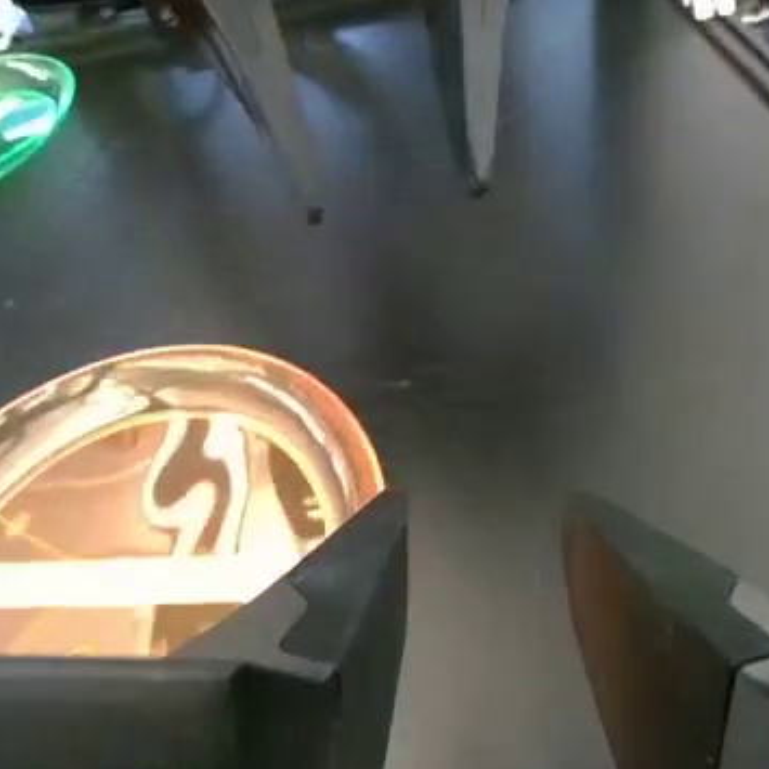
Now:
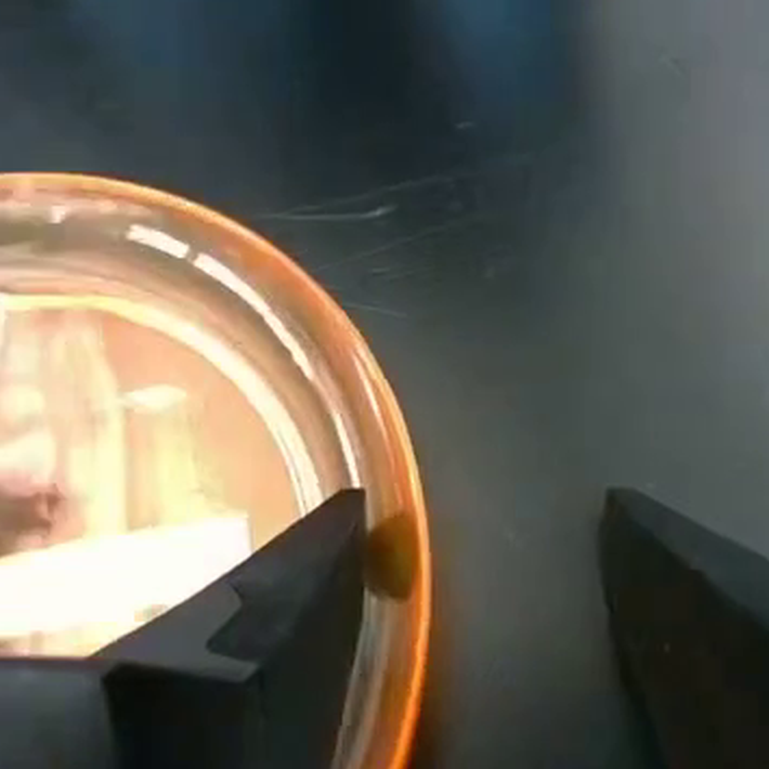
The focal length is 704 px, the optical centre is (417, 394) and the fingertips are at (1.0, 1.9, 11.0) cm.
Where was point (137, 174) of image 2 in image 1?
[251, 345]
